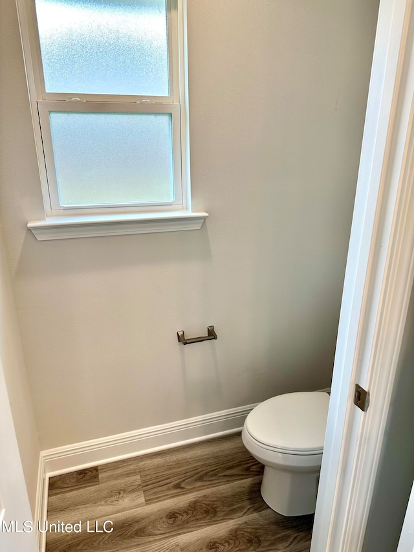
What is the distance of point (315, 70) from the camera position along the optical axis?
5.08 feet

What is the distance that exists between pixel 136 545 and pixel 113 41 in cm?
196

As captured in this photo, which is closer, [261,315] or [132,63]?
[132,63]

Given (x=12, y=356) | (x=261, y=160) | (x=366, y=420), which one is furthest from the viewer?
(x=261, y=160)

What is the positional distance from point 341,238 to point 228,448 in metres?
1.25

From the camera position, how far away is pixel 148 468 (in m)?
1.79

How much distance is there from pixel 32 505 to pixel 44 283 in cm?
85

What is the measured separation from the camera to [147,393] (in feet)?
5.88

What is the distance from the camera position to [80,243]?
58.0 inches

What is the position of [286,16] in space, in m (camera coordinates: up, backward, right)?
(1.04, -1.45, 0.32)

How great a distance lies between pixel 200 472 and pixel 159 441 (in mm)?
268

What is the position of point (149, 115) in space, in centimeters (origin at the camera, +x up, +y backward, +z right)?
(66, -150, -24)

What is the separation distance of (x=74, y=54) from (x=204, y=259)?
3.09 feet

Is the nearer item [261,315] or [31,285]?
[31,285]

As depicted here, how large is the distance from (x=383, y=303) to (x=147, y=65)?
4.23 ft

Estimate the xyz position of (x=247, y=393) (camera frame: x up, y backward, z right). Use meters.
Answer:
(-0.64, -1.99, 0.22)

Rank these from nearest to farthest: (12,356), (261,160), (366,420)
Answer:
(366,420) → (12,356) → (261,160)

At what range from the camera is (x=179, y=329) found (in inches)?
68.4

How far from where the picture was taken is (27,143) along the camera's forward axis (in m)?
1.30

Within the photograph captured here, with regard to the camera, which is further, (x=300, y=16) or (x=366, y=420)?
(x=300, y=16)

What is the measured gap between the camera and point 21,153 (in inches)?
51.5

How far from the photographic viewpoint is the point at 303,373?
81.0 inches

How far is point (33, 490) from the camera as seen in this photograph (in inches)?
56.9
